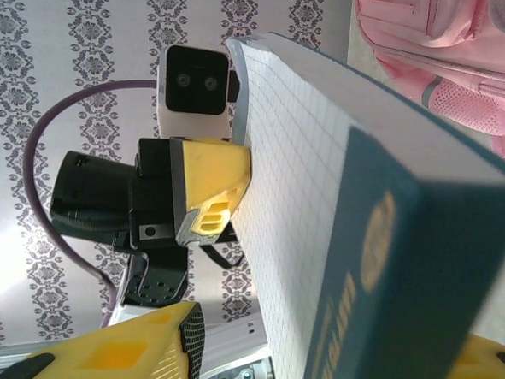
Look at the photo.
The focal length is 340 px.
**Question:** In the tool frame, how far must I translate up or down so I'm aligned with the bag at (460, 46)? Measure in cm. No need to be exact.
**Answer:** Up by 6 cm.

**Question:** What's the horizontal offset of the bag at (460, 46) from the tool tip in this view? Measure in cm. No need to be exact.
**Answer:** Right by 13 cm.

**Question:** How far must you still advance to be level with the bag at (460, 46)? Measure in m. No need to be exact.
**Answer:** Around 0.19 m.

